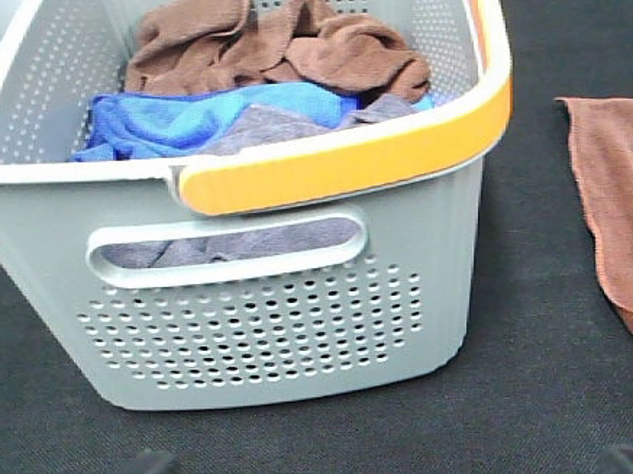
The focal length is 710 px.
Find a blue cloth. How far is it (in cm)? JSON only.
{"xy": [135, 126], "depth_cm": 48.2}
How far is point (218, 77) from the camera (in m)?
0.55
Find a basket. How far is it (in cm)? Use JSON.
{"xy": [361, 312], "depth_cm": 37.1}
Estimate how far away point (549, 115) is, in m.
0.60
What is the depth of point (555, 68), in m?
0.64
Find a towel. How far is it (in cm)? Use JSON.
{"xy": [203, 44], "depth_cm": 56.3}
